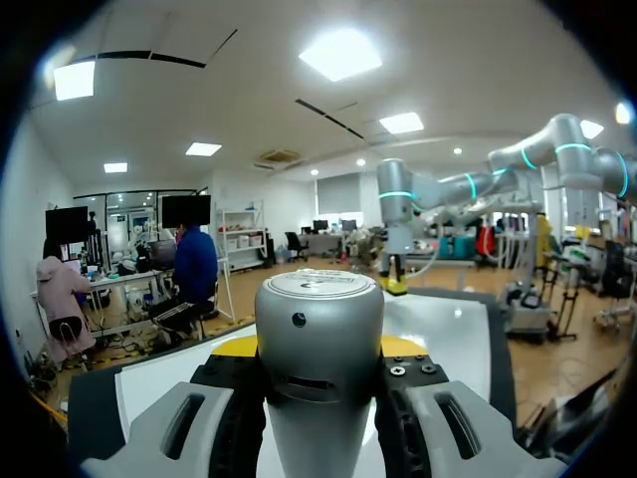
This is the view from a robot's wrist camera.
Does the camera see the spot at 339,373 at a greater distance than the spot at 445,350?
Options: No | Yes

No

Is the spot at 344,352 less than 3.6 cm from the camera?
Options: Yes | No

No

I want the one farther from the camera, the spot at 318,244 or the spot at 226,92.
Options: the spot at 318,244 | the spot at 226,92

the spot at 318,244

does the spot at 485,307 sit further than 110 cm away from the lens
Options: Yes | No

No

Find the distance between the spot at 495,228 and the camera.
Options: 934 cm | 565 cm | 341 cm | 206 cm

341 cm

Distance of the spot at 344,352 relative to the spot at 339,373 (centimetres)?

1 cm.

Between the spot at 485,307 and the spot at 226,92, what's the distance?
Options: 516 cm | 289 cm

289 cm

